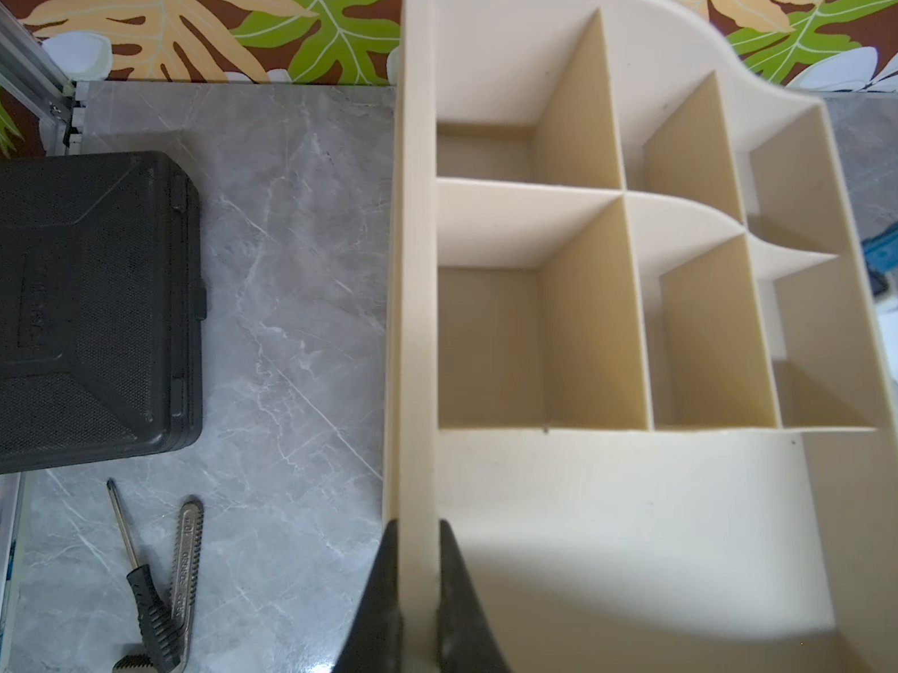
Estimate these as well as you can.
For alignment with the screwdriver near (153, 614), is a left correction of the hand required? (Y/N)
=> Y
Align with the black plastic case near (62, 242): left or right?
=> Left
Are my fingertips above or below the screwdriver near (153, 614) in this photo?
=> Above
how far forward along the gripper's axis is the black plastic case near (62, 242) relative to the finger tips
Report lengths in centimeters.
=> 23.1 centimeters
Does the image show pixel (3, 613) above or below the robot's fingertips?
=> Below
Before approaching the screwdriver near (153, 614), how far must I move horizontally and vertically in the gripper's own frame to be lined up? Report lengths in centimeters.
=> 19.7 centimeters to the left, 22.4 centimeters down
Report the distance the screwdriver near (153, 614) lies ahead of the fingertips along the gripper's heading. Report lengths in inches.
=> 4.1 inches
